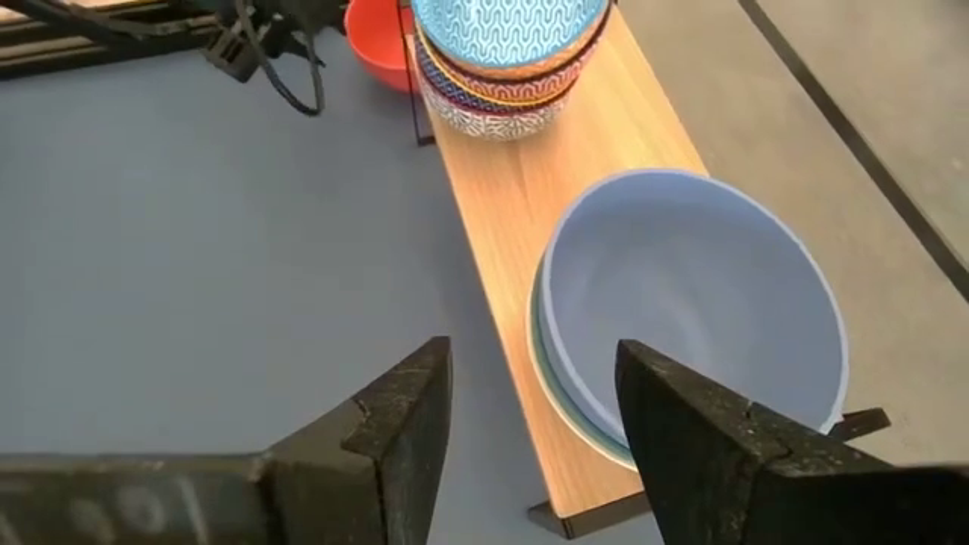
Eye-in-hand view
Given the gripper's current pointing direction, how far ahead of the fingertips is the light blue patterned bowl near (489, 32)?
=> ~221 mm
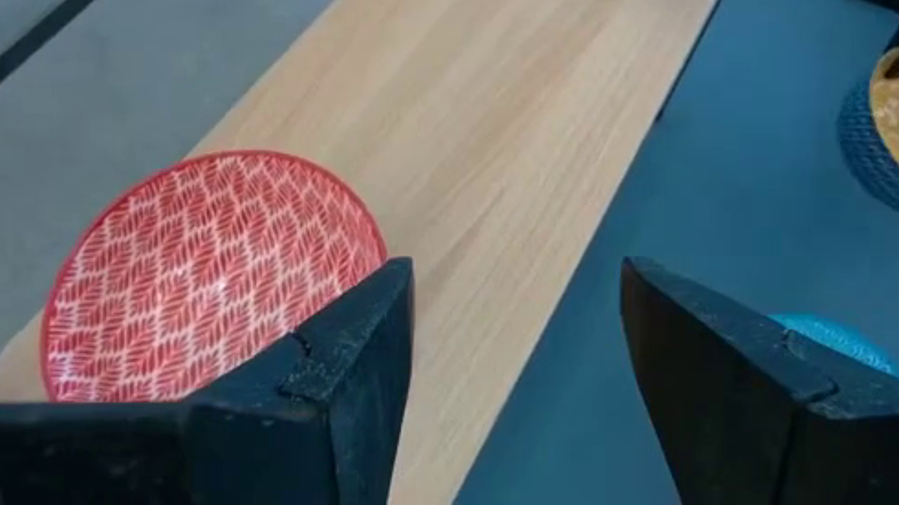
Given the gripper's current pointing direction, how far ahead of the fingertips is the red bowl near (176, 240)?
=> ~111 mm
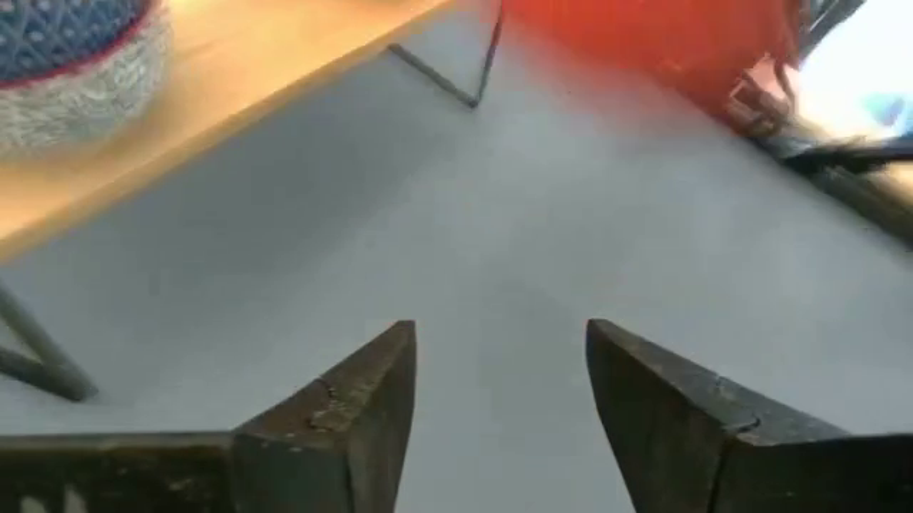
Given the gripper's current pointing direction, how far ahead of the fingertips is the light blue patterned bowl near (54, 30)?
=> ~76 mm
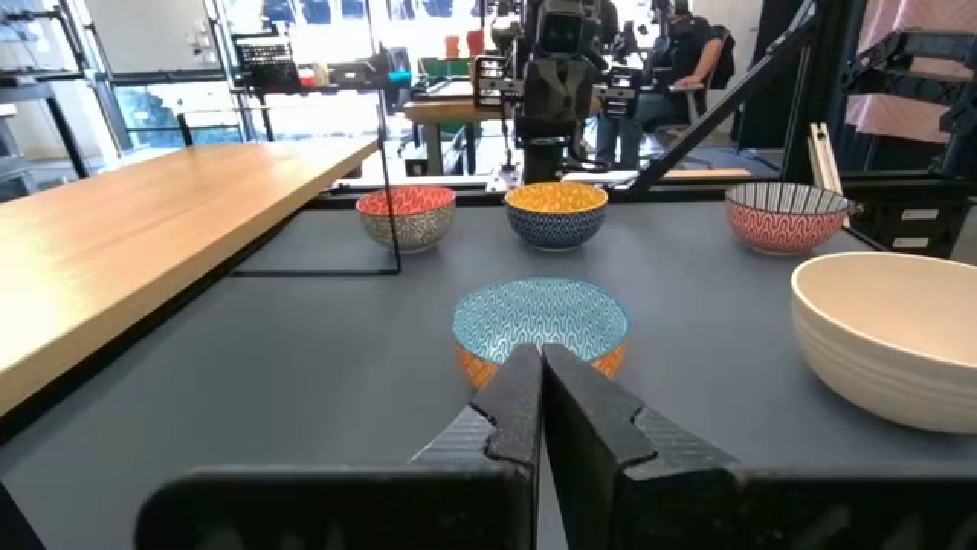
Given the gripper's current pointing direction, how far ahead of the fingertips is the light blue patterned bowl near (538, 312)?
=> ~259 mm
